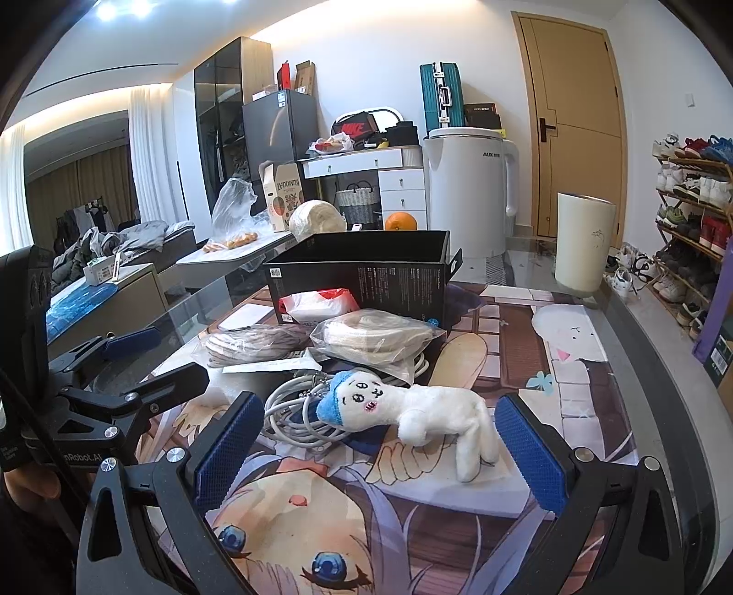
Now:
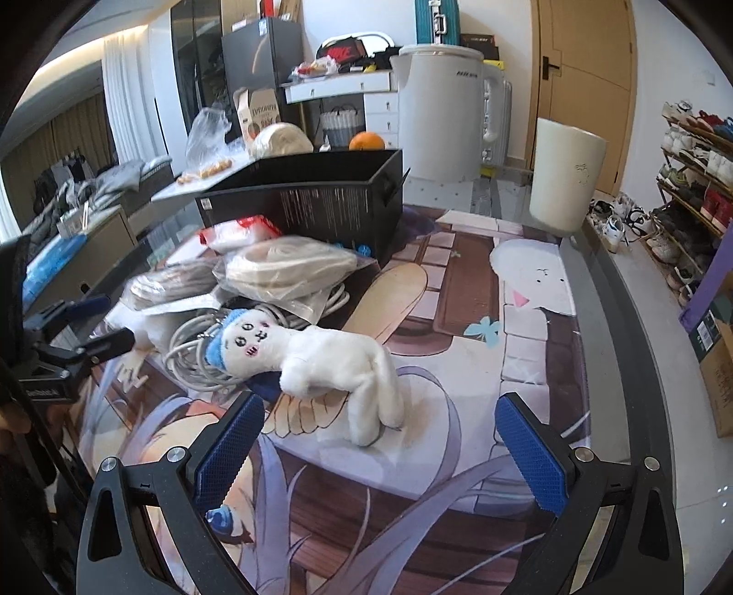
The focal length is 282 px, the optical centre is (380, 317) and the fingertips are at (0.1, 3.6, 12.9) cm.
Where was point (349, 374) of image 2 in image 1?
[462, 419]
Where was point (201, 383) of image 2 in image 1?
[304, 439]
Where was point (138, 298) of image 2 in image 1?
[217, 355]
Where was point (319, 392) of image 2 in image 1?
[429, 439]
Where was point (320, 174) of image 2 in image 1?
[382, 253]
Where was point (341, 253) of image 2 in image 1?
[418, 324]
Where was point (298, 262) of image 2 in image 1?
[396, 331]
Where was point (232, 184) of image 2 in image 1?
[296, 257]
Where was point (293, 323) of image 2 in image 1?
[391, 385]
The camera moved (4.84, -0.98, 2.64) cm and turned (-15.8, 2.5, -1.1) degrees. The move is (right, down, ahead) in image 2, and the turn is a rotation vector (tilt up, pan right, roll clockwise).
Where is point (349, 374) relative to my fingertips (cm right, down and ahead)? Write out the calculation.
Same point in image 1: (462, 419)
Lens distortion: too large to triangulate
Depth by eye ≈ 11.8 cm
Right of the camera = (x - centre x) · depth / focal length = (349 - 380) · 11.8 / 282 = -1.3 cm
Down from the camera = (y - centre y) · depth / focal length = (374 - 317) · 11.8 / 282 = 2.4 cm
Offset = (right, down, depth) - fingertips = (-1.3, 2.4, 11.8) - (0.1, 3.6, 12.9) = (-1.4, -1.2, -1.1) cm
Between the fingers? maybe
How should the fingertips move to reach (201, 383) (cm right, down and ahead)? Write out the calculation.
Same point in image 1: (304, 439)
Lens distortion: too large to triangulate
Depth by eye ≈ 13.7 cm
Right of the camera ≈ -10.4 cm
Down from the camera ≈ 3.9 cm
Offset = (right, down, depth) - fingertips = (-10.4, 3.9, 13.7) - (0.1, 3.6, 12.9) = (-10.5, 0.3, 0.8) cm
Between the fingers? no
